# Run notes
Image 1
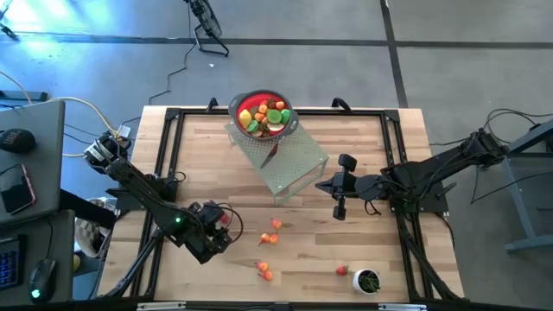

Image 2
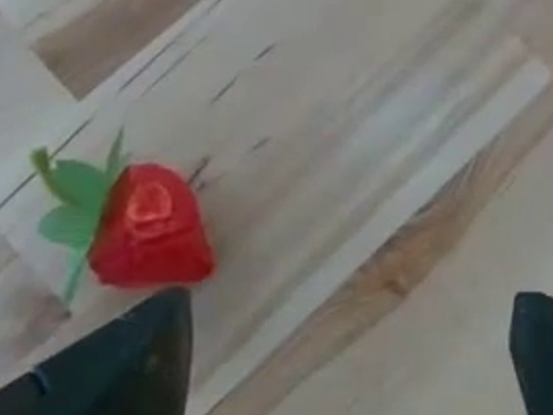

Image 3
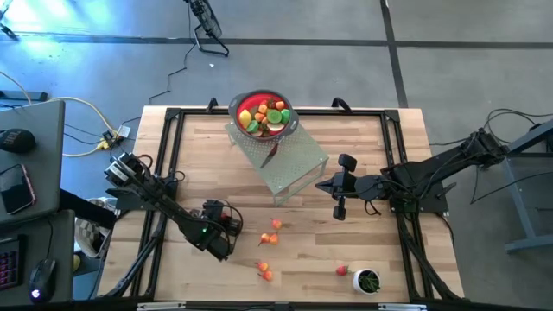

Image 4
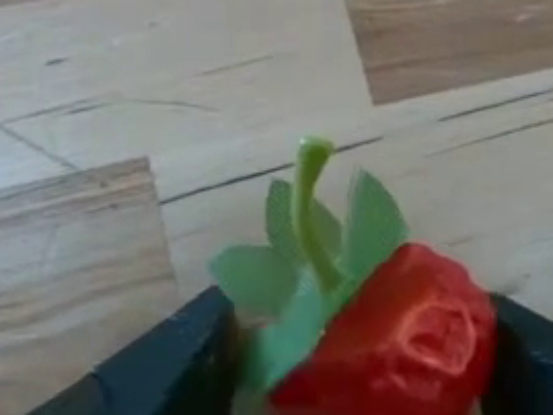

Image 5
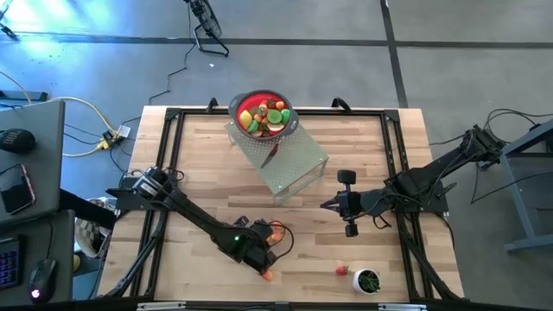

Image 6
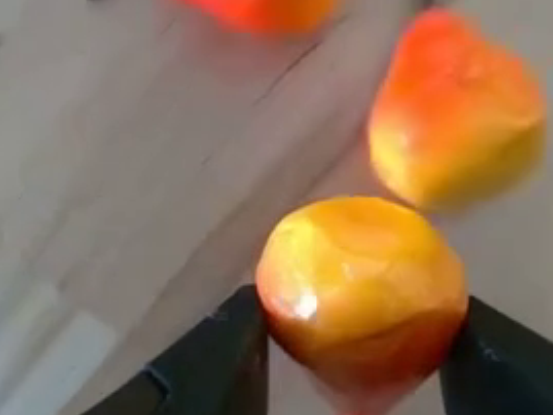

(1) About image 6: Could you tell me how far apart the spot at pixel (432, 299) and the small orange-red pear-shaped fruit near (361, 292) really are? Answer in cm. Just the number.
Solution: 1.0
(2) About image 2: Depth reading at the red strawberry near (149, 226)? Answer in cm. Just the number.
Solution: 15.6
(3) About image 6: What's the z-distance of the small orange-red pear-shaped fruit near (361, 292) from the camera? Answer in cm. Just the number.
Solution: 8.7
